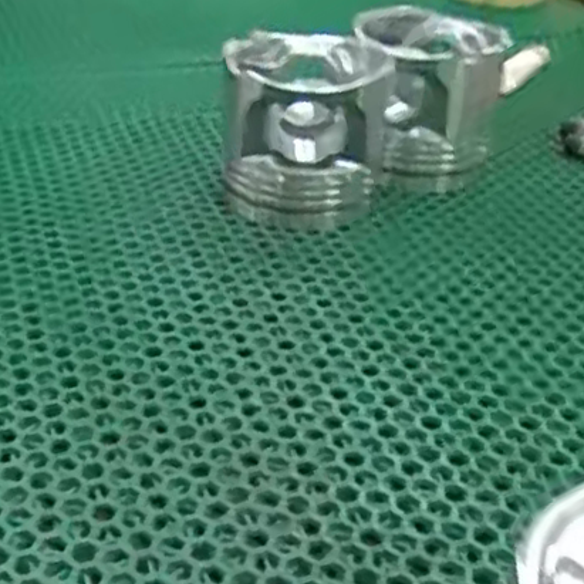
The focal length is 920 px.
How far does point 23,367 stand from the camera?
0.421 m

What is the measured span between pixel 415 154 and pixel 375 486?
0.881ft

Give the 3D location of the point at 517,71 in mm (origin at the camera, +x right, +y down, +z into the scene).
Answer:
(187, -182, 791)

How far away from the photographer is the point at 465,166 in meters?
0.591

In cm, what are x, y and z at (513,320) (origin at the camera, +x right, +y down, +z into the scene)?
(11.2, 1.5, 47.5)

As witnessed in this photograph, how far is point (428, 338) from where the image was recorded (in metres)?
0.455

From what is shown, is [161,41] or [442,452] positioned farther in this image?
[161,41]

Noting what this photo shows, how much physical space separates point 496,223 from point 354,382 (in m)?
0.183

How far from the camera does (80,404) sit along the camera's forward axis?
400mm

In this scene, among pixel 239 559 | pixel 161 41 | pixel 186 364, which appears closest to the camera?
pixel 239 559

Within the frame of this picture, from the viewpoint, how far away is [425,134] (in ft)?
1.859

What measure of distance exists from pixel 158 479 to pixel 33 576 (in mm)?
64

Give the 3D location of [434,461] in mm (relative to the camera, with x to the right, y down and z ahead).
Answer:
(59, 70, 381)

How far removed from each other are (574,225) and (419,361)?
0.594ft

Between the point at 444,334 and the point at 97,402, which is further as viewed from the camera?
the point at 444,334

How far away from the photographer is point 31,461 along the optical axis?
0.368 meters

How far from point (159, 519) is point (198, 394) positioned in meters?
0.075

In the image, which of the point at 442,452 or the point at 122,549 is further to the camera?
the point at 442,452

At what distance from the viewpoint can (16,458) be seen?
0.369 meters

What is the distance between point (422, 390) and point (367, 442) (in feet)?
0.150

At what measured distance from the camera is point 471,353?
17.61 inches

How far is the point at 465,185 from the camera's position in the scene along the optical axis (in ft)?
1.947

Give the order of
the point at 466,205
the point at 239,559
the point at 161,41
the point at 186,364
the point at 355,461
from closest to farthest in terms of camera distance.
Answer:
1. the point at 239,559
2. the point at 355,461
3. the point at 186,364
4. the point at 466,205
5. the point at 161,41
